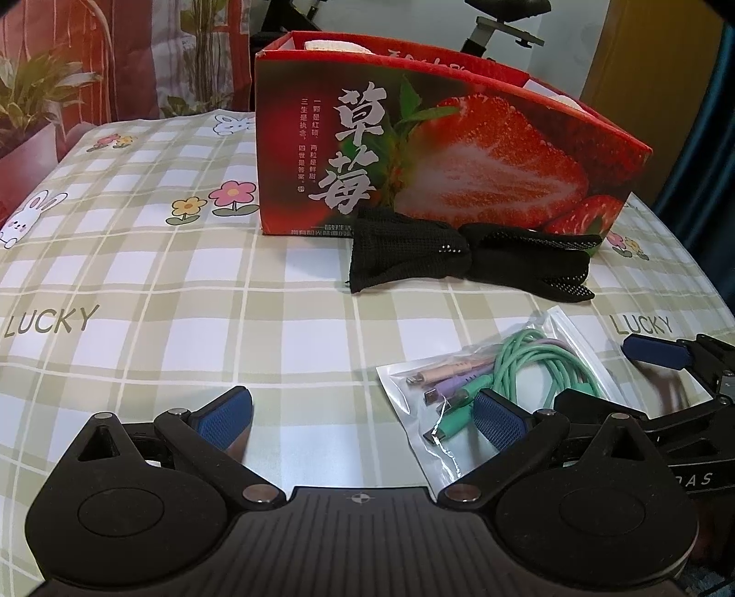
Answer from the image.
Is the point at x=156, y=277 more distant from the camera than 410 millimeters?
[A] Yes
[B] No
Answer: B
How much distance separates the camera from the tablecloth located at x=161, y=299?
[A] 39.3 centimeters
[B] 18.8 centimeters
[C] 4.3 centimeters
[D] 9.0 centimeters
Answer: B
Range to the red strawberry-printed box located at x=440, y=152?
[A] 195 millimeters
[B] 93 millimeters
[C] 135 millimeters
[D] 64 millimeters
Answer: A
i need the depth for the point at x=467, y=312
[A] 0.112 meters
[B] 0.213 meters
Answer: B
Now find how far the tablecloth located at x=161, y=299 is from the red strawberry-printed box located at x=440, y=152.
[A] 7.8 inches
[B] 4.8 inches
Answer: A
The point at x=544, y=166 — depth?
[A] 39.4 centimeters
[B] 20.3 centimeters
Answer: B
